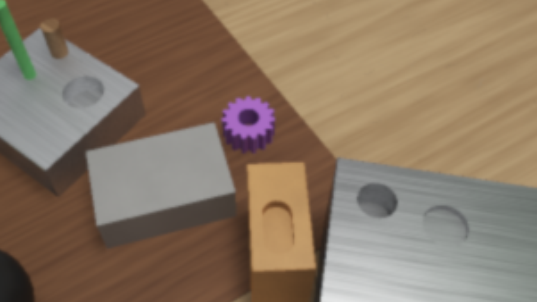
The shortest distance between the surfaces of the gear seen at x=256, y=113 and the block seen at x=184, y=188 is 0.8 centimeters.
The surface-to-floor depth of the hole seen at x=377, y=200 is 2.1 centimeters.
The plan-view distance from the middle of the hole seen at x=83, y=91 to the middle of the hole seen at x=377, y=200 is 20.5 centimeters.
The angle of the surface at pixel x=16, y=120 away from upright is 90 deg.
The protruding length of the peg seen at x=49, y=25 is 2.6 centimeters.
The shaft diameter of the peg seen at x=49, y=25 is 1.2 centimeters.
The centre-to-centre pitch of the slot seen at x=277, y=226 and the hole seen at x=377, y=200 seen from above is 5.1 centimeters.
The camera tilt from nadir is 34 deg.
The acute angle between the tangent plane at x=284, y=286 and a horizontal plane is 90 deg.
